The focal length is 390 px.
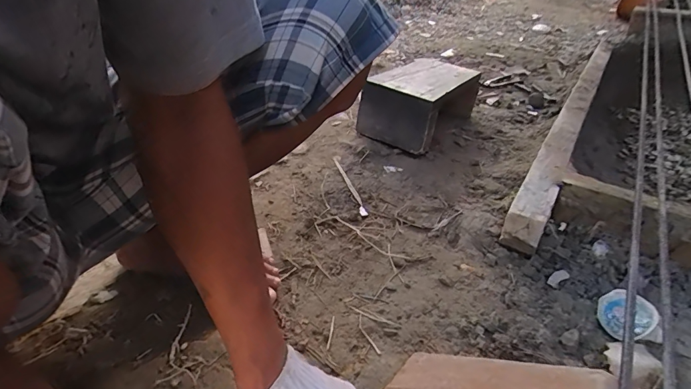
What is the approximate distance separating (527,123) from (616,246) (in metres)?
0.634

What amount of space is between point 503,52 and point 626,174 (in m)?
0.839

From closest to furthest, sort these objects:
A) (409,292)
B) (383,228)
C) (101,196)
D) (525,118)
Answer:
(101,196)
(409,292)
(383,228)
(525,118)

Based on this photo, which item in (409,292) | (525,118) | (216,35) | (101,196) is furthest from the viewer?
(525,118)

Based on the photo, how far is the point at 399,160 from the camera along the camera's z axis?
1.006 m

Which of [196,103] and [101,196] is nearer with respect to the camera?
[196,103]

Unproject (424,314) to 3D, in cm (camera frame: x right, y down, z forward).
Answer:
(12.2, 18.5, 60.6)

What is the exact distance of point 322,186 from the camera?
2.758 ft

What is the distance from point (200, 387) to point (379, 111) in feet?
2.424

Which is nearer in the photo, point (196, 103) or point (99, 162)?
point (196, 103)

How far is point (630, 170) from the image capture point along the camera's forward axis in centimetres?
117.6

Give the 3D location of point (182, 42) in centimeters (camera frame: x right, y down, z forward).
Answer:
(-11.3, -10.4, 27.0)

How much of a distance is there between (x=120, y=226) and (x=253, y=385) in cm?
22.9

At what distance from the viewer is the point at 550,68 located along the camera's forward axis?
1.688m

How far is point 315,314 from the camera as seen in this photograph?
596mm

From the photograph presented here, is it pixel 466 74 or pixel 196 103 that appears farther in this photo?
pixel 466 74

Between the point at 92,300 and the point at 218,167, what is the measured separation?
0.400 metres

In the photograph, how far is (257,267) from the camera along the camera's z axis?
34.5cm

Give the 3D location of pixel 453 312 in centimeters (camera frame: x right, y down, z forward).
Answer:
(16.7, 18.3, 60.8)

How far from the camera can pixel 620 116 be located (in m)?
1.480

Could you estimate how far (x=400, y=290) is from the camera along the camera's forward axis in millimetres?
639

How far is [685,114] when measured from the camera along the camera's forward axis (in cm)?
147.0

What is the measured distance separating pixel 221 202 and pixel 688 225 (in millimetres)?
726
